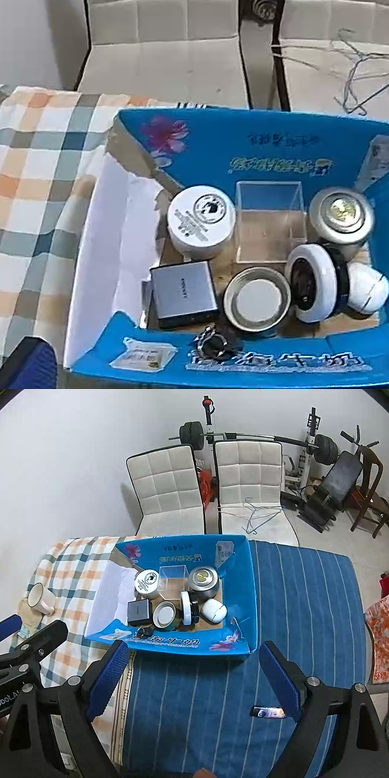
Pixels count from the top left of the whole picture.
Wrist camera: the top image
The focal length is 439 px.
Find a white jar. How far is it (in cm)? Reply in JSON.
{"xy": [201, 216], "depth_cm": 43.1}
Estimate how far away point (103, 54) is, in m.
1.064
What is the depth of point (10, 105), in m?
0.550
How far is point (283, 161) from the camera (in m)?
0.446
